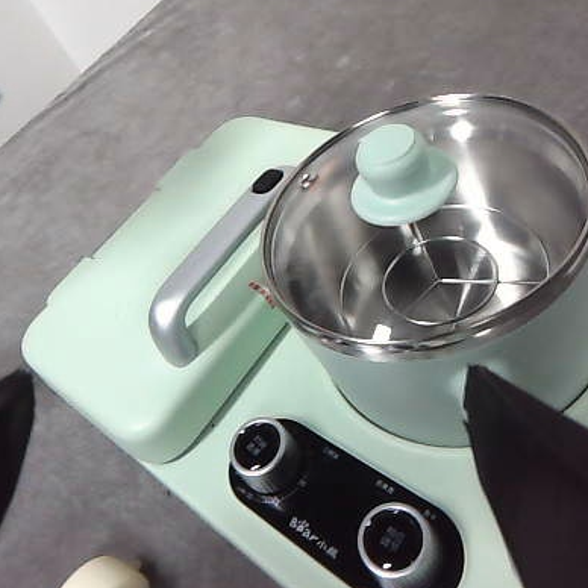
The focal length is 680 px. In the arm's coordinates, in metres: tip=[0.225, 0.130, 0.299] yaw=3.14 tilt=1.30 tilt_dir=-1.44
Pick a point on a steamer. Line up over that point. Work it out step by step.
Steamer: pixel (434, 244)
Where the gripper would land: below the picture
Error right in the picture ≈ 0.032 m
Error up in the picture ≈ 0.180 m
Picture right, in the arm's axes = (cos(yaw), sin(yaw)) = (cos(3.14), sin(3.14)) = (-1.000, 0.002)
Picture up, in the arm's axes = (-sin(yaw), cos(yaw)) = (-0.002, -1.000)
Move = error right * picture right + error up * picture up = 0.032 * (-1.000, 0.002) + 0.180 * (-0.002, -1.000) = (-0.032, -0.180) m
Goal = tip + move = (0.225, 0.130) + (-0.032, -0.180) = (0.193, -0.050) m
Length of the move = sqrt((-0.032)^2 + (-0.180)^2) = 0.183 m
Lined up before moving (within 0.02 m)? 0.183 >= 0.02, so no
